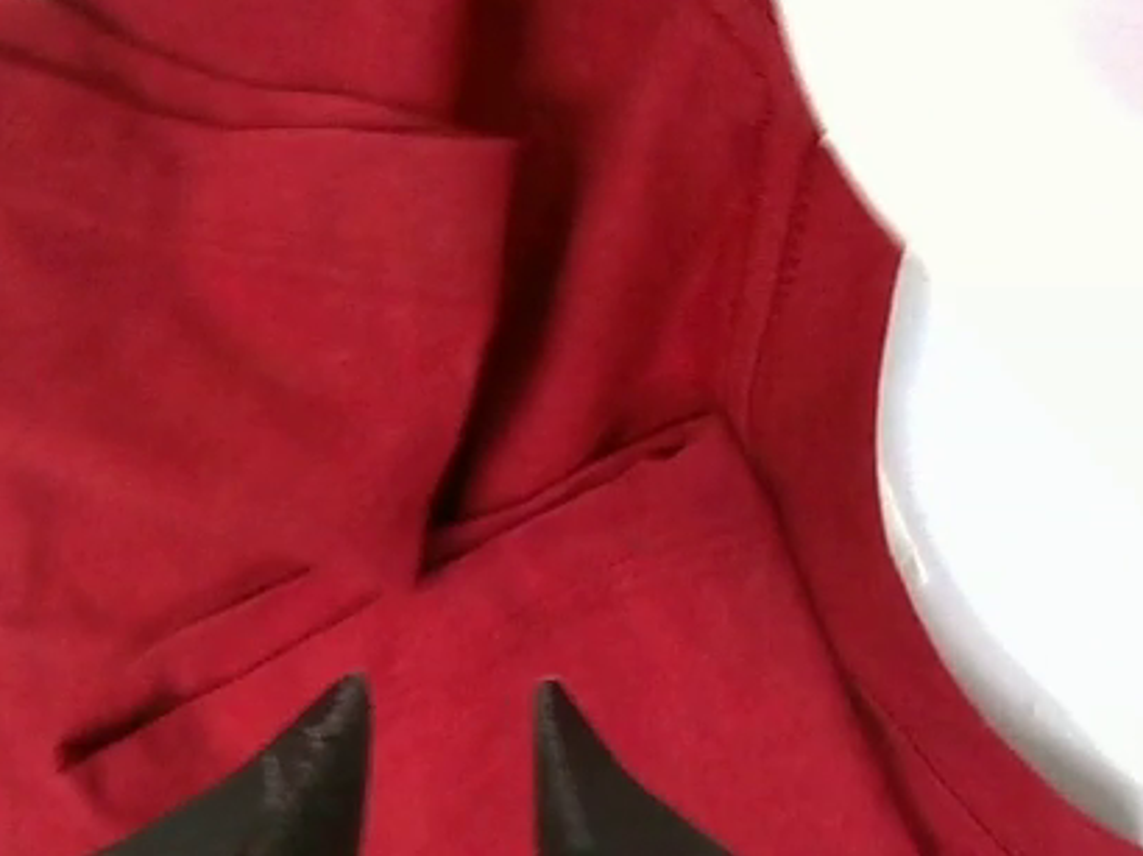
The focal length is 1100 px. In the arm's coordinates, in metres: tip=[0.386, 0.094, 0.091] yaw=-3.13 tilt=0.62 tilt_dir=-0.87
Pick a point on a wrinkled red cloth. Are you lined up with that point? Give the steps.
Wrinkled red cloth: at (188, 322)
Where the gripper would land, going straight down: (601, 546)
Offset right in the picture ≈ -0.080 m
Offset up in the picture ≈ 0.037 m
Picture right, in the arm's axes = (cos(yaw), sin(yaw)) = (cos(-3.13), sin(-3.13)) = (-1.000, -0.012)
Picture up, in the arm's axes = (-sin(yaw), cos(yaw)) = (0.012, -1.000)
Move = offset right * picture right + offset up * picture up = -0.080 * (-1.000, -0.012) + 0.037 * (0.012, -1.000) = (0.080, -0.036) m
Target = tip + move = (0.386, 0.094) + (0.080, -0.036) = (0.466, 0.058) m
Length of the move = sqrt(0.080^2 + (-0.036)^2) = 0.088 m
Lined up (within 0.02 m)? 0.088 >= 0.02, so no
